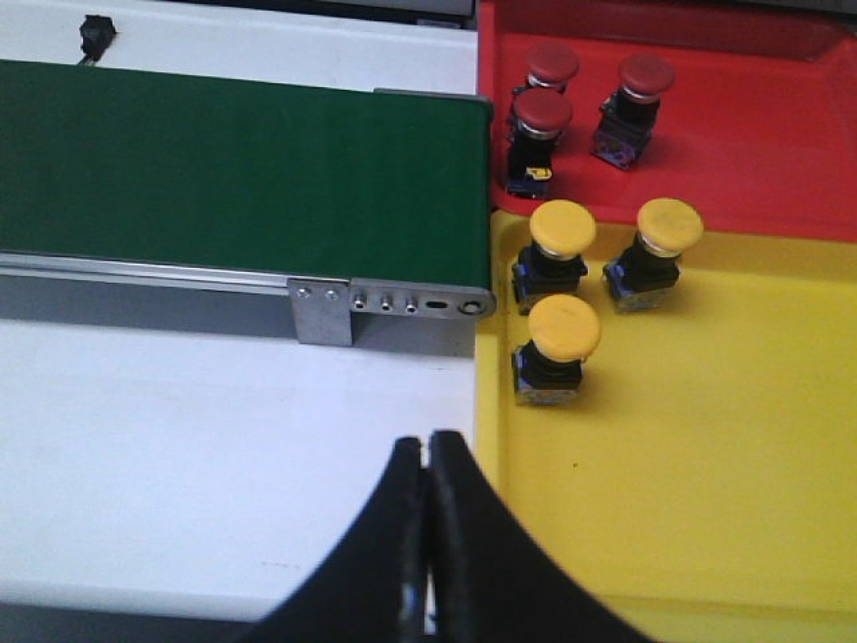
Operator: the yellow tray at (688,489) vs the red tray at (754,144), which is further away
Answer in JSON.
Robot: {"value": "red tray"}
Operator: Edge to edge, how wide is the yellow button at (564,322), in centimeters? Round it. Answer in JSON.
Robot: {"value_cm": 4}
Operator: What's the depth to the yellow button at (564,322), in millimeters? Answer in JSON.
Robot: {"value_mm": 339}
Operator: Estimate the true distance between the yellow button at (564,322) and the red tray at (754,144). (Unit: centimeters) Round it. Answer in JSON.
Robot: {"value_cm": 30}
